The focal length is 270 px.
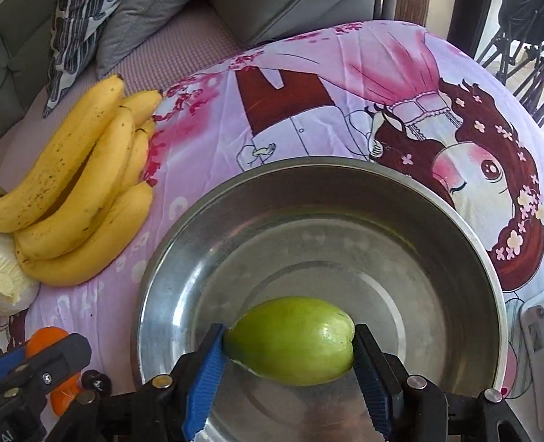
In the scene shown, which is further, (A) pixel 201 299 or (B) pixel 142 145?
(B) pixel 142 145

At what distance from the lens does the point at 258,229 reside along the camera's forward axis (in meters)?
0.20

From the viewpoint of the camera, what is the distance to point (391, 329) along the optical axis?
154 mm

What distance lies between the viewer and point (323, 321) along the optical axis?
94mm

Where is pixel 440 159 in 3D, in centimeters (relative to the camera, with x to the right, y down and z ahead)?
(13.3, -5.4, 18.5)

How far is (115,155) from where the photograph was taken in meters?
0.19

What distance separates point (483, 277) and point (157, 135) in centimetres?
32.0

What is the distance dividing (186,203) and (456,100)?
0.27 metres

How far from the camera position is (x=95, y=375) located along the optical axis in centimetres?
16.7

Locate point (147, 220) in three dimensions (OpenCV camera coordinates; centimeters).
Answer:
(-11.3, -0.3, 23.0)

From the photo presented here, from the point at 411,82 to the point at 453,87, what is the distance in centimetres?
4.6

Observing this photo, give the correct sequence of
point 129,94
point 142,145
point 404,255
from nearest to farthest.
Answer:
point 404,255 < point 142,145 < point 129,94

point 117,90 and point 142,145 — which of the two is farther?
point 142,145

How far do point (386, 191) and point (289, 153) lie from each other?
0.294 feet

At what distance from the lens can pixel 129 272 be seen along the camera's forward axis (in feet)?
0.68

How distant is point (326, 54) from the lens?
0.27m

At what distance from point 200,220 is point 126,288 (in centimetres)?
9.7

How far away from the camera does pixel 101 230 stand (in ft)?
0.68

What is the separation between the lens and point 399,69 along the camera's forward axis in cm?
23.5

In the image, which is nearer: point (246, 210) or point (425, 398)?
point (425, 398)

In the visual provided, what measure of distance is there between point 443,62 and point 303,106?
183 millimetres

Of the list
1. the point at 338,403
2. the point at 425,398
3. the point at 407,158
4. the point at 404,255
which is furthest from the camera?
the point at 407,158

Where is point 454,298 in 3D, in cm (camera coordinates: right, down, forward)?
(11.9, 4.7, 14.4)
